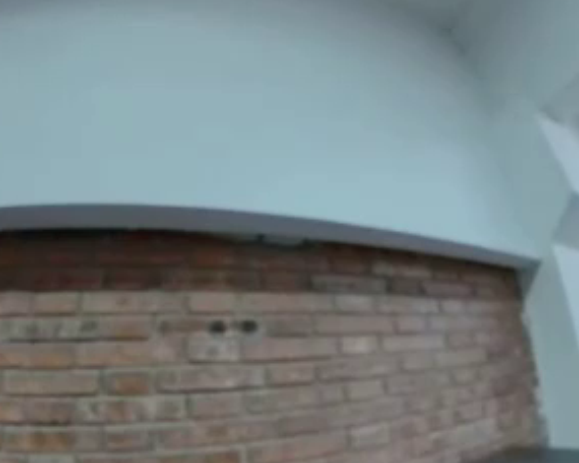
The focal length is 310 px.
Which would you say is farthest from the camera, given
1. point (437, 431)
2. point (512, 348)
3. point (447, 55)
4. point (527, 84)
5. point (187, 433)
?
point (447, 55)

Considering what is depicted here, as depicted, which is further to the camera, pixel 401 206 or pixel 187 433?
pixel 401 206

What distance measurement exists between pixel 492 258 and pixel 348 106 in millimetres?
706

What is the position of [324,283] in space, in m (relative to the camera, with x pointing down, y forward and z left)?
(0.134, 0.797, -0.089)

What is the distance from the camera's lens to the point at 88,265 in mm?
689

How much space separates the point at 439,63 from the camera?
4.764ft

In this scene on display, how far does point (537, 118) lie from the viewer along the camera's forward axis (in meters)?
1.034

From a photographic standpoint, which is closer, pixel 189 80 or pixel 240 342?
pixel 240 342

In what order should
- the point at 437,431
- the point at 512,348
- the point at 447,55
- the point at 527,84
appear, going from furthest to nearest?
the point at 447,55 → the point at 527,84 → the point at 512,348 → the point at 437,431

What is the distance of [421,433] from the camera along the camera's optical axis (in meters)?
0.626

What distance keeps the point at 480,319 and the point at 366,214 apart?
556 millimetres

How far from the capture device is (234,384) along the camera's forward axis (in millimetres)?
618

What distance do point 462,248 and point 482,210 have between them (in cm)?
20.2

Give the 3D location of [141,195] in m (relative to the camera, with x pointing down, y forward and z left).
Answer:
(-0.083, 0.656, 0.310)

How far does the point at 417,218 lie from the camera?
32.31 inches

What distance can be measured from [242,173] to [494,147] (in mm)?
1126

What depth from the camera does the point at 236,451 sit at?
54.0cm

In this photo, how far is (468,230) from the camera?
2.829ft

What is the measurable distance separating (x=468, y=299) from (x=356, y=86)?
840mm

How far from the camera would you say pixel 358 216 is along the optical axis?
765 millimetres

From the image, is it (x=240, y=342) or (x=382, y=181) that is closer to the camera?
(x=240, y=342)

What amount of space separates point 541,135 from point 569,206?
0.331 meters

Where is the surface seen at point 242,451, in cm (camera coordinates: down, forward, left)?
(45.3, 54.3, 12.1)
